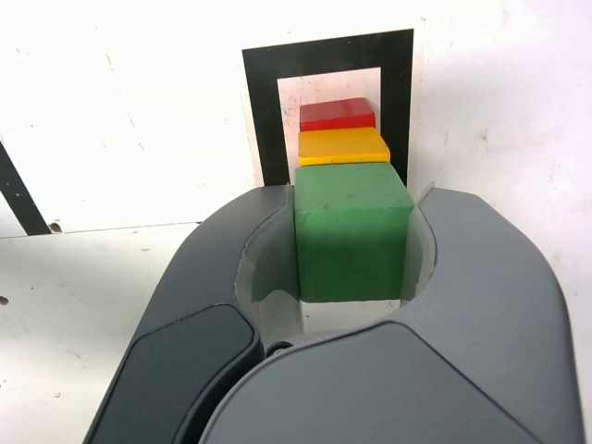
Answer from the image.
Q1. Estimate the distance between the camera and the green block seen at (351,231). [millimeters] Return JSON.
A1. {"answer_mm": 112}

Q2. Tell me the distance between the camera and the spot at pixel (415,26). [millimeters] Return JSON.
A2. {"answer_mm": 200}

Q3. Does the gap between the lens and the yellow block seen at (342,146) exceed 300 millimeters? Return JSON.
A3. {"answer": false}

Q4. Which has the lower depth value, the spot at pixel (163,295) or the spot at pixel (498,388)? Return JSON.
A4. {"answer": "spot at pixel (498,388)"}

